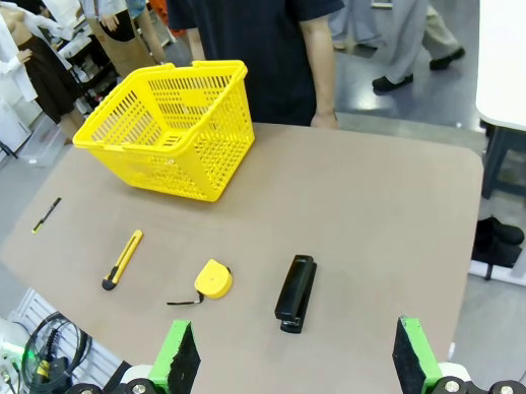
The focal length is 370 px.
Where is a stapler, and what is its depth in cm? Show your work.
Pixel: (296, 292)
Opposite edges: (285, 332), (303, 255)
Apparent span = sqrt((303 - 285)**2 + (332 - 255)**2) = 79 px
Actual span ~ 12.1 cm
Depth = focal length * actual span / apparent span = 370 * 12.1 / 79 = 56.7 cm
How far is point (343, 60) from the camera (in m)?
2.576
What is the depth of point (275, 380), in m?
0.502
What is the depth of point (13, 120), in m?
3.076
